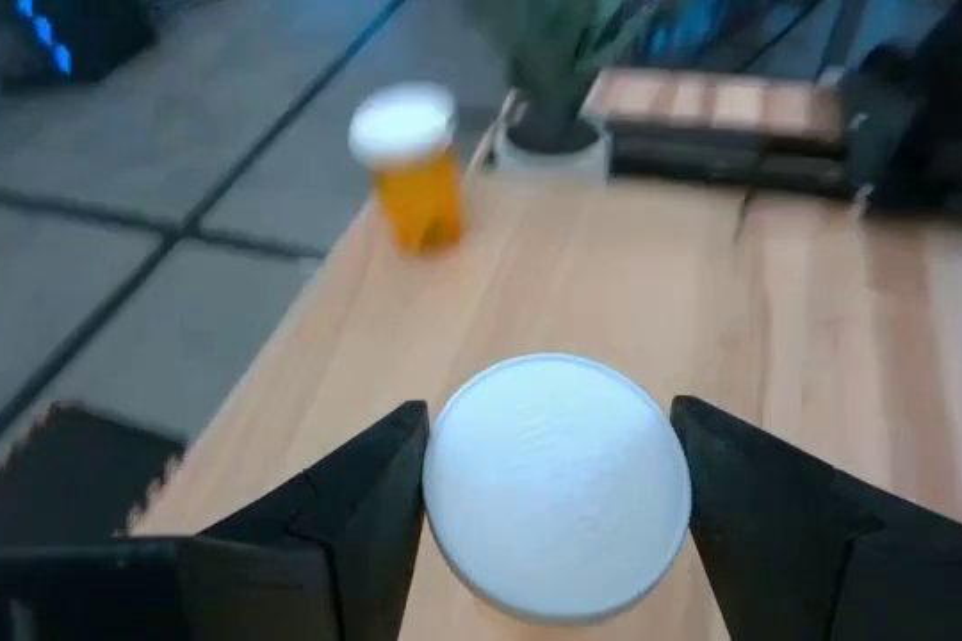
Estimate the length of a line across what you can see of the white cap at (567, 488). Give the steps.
Physical size ≈ 4.4 cm
Endpoints: (424, 488), (690, 488)
Size in the image = 690 − 424 = 266 px
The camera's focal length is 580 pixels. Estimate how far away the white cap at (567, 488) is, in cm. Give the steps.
Distance = focal length × physical size ÷ size in the image = 580 × 4.4 ÷ 266 = 9.6 cm
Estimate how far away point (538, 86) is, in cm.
42.3
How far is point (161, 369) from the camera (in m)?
1.54
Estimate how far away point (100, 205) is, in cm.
204.2
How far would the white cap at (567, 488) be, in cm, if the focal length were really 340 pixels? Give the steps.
Distance = focal length × physical size ÷ size in the image = 340 × 4.4 ÷ 266 = 5.6 cm
